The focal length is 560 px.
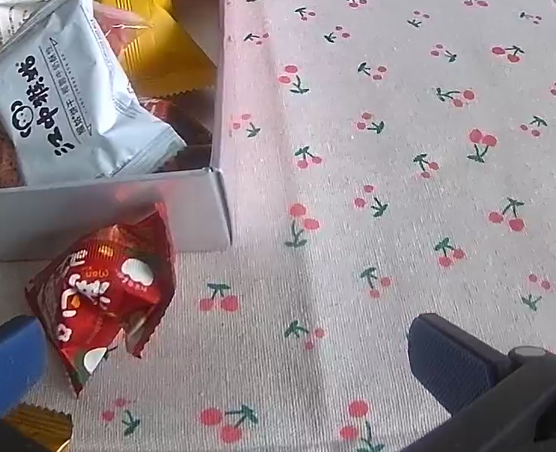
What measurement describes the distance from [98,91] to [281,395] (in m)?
0.119

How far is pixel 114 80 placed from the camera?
0.188 meters

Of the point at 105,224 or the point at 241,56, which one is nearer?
the point at 105,224

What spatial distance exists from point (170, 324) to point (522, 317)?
0.414 ft

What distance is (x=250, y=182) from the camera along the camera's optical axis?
22.7cm

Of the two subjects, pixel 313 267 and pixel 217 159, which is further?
pixel 313 267

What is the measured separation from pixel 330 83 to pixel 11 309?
17.1 centimetres

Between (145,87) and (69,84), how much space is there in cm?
6.0

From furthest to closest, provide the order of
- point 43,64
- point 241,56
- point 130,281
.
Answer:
point 241,56 → point 43,64 → point 130,281

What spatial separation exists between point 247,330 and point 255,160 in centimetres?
7.5

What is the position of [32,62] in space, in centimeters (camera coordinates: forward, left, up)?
(18.7, 9.0, 6.0)

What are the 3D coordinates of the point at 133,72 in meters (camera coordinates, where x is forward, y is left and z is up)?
(0.238, 0.064, 0.068)

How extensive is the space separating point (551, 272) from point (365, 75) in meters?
0.125

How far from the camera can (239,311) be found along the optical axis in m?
0.197

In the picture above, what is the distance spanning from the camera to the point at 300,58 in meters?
0.266

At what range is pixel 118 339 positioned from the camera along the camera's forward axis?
19.3 centimetres

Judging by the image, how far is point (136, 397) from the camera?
7.10 inches

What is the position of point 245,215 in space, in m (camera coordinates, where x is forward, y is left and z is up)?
(0.218, 0.013, 0.004)

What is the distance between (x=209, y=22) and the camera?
0.931 ft

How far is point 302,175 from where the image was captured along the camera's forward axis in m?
0.226

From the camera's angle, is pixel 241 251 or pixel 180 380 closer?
pixel 180 380

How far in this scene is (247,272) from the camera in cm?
20.5

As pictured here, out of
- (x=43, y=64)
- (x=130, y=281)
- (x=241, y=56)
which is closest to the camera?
(x=130, y=281)
